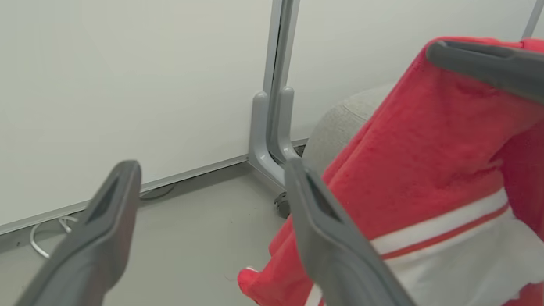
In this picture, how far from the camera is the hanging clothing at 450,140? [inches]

6.9in

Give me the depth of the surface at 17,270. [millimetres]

662mm

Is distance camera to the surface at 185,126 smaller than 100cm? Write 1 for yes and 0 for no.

1

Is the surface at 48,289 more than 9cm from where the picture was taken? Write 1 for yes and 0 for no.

0

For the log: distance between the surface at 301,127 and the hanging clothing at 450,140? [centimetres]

87.4cm

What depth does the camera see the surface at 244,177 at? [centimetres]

100.9cm

